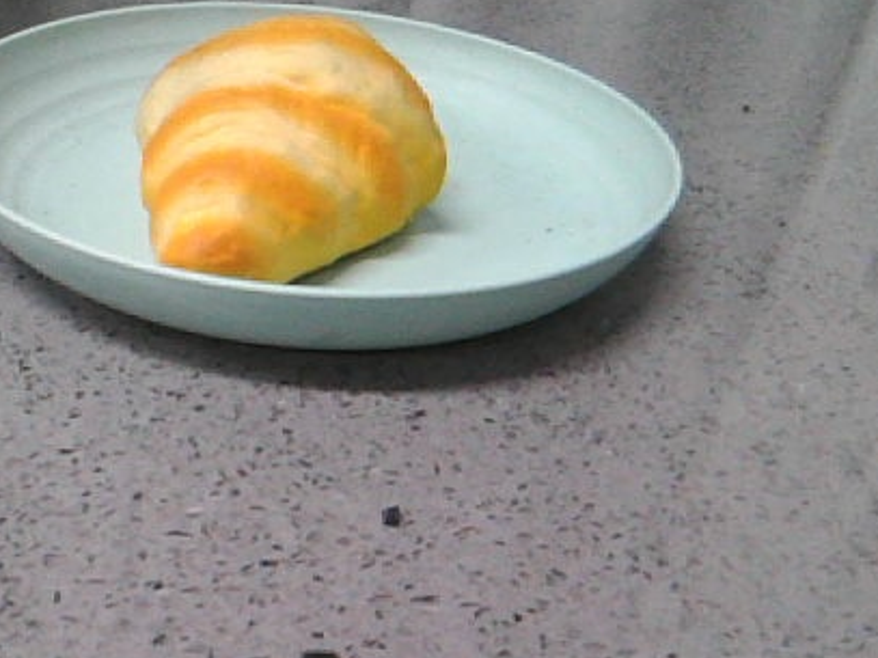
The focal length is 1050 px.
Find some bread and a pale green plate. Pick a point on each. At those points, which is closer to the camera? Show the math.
Bread: pixel (292, 141), depth ≈ 25.2 cm
Pale green plate: pixel (564, 177), depth ≈ 31.8 cm
Compare the depths: 25.2 < 31.8
Closer to the camera: bread
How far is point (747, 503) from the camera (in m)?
0.215
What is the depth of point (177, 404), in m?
0.227
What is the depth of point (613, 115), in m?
0.318
